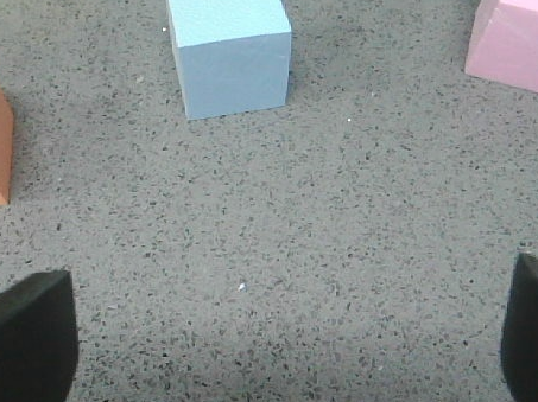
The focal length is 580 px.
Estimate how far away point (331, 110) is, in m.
0.351
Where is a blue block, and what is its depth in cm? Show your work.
Position in the image: (227, 38)
Edge pixels: (172, 45), (290, 27)
Size in the image = sqrt((290 - 172)**2 + (45 - 27)**2) = 119 px
Real size ~ 6.1 cm
Depth = focal length * real size / size in the image = 580 * 6.1 / 119 = 29.7 cm
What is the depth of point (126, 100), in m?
0.345
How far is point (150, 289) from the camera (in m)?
0.284
